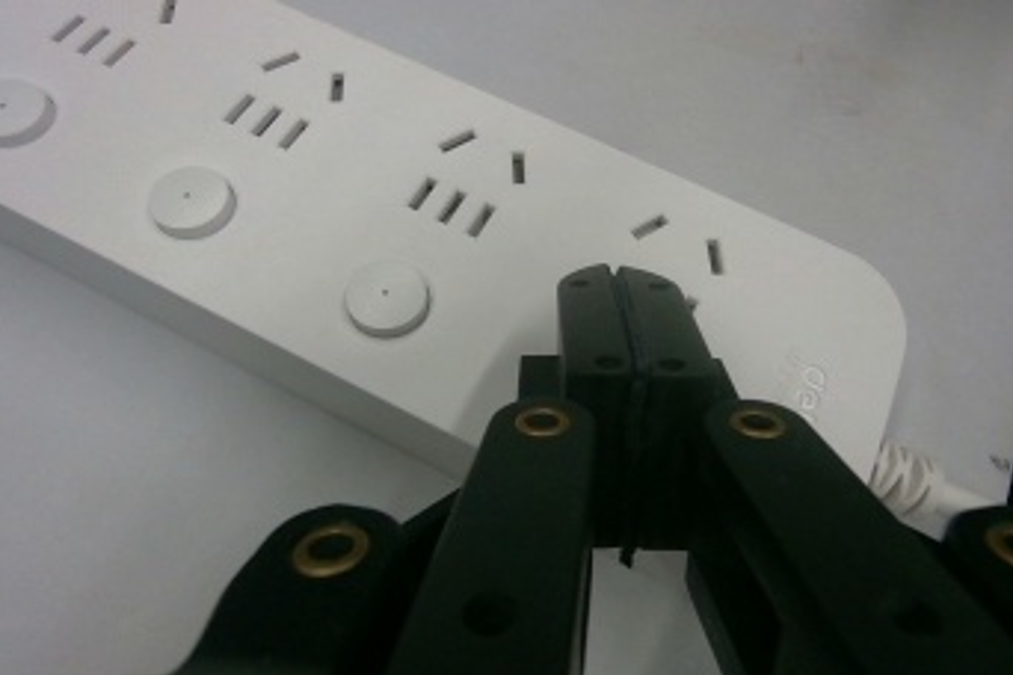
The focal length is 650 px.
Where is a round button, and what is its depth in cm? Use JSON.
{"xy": [191, 196], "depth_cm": 11.8}
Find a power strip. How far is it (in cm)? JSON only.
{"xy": [321, 205], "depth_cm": 12.1}
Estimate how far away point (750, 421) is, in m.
0.079
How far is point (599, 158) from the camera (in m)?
0.130
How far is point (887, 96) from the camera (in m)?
0.186
